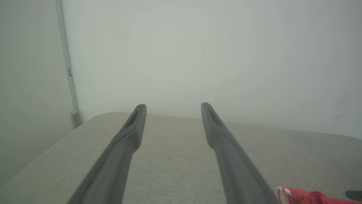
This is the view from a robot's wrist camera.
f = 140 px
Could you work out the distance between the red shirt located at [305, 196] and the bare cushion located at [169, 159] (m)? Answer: about 0.252 meters
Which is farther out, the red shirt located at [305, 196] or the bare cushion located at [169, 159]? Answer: the bare cushion
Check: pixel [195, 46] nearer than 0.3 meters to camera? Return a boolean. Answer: false
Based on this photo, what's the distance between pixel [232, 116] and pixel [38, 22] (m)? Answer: about 0.928 meters
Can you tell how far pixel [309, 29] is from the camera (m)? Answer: about 0.564 meters
